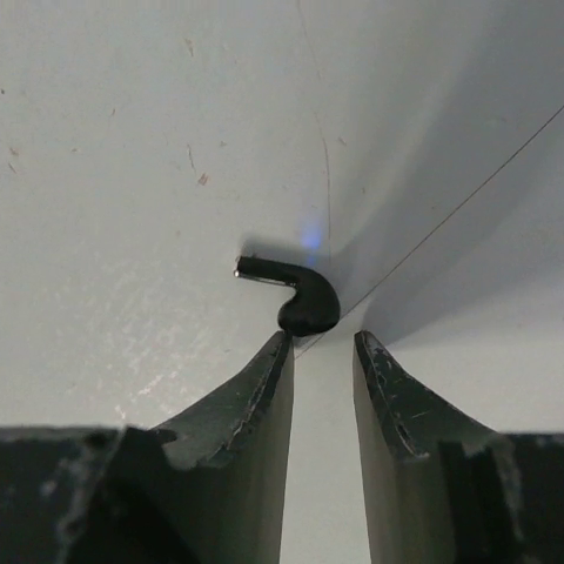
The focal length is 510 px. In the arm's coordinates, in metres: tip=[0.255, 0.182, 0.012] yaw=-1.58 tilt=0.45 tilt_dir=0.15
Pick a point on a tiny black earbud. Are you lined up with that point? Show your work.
Tiny black earbud: pixel (311, 310)
Spot straight below the gripper: (323, 338)
Error right in the image ≈ -0.003 m
Error up in the image ≈ 0.010 m
Image right, in the arm's axes = (cos(yaw), sin(yaw)) = (cos(-1.58), sin(-1.58)) = (-0.009, -1.000)
Image up, in the arm's axes = (-sin(yaw), cos(yaw)) = (1.000, -0.009)
Move = error right × image right + error up × image up = -0.003 × (-0.009, -1.000) + 0.010 × (1.000, -0.009) = (0.010, 0.003) m
Goal = tip + move = (0.255, 0.182) + (0.010, 0.003) = (0.265, 0.185) m
Distance to move = √(0.010² + 0.003²) = 0.010 m
Lined up (within 0.02 m)? 0.010 < 0.02, so yes
